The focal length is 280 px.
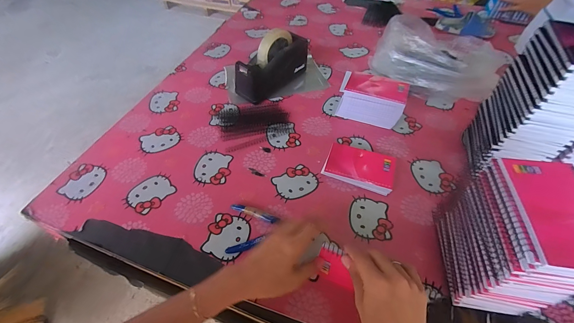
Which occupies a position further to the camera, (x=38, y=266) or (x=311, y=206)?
(x=38, y=266)

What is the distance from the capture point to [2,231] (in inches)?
56.94

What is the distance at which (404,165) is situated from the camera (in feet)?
1.87

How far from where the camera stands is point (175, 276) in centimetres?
43.1

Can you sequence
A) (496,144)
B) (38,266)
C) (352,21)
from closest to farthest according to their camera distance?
(496,144)
(352,21)
(38,266)

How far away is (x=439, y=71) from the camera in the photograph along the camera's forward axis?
0.66 metres

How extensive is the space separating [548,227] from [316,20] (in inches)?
36.93

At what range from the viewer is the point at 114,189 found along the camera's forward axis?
1.742 ft

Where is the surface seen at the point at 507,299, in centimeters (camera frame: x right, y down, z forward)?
(27.1, 17.0, 34.1)

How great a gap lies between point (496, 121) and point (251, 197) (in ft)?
1.51

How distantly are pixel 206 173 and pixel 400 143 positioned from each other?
0.42 meters

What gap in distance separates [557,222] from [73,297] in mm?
1629

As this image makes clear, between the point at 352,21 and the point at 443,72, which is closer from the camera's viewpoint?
the point at 443,72

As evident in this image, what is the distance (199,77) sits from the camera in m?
0.77

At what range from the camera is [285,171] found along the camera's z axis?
563 mm

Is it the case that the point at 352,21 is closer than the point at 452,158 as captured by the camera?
No

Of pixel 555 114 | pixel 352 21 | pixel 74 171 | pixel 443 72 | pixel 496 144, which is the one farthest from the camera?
pixel 352 21

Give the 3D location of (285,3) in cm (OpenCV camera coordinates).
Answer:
(-0.5, -62.6, 109.7)

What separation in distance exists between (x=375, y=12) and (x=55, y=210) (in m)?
1.11

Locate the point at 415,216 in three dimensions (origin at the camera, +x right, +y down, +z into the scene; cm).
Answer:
(23.1, 9.9, 49.8)

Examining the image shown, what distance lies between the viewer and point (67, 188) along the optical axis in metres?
0.54

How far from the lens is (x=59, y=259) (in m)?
1.31

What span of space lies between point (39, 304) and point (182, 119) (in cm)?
100.4
